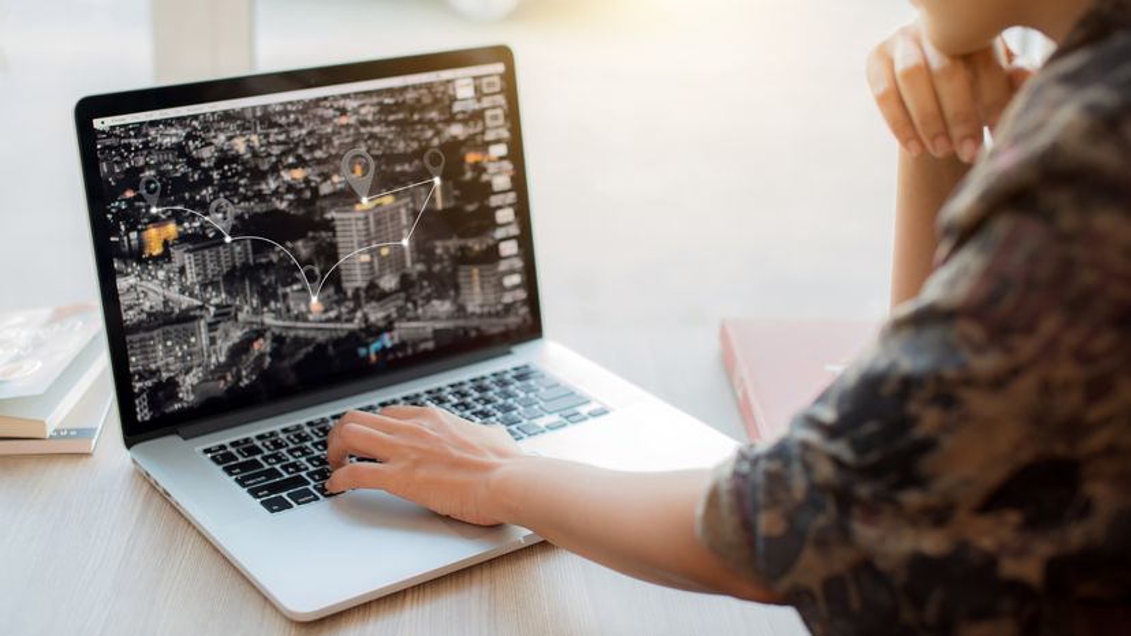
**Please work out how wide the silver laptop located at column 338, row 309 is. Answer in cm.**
35.2 centimeters

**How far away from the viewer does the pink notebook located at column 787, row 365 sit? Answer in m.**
1.259 meters

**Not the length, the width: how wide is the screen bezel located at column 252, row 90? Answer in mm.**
312 millimeters

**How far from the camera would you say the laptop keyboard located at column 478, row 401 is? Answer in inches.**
48.0 inches

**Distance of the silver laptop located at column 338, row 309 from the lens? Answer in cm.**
122.1 centimeters

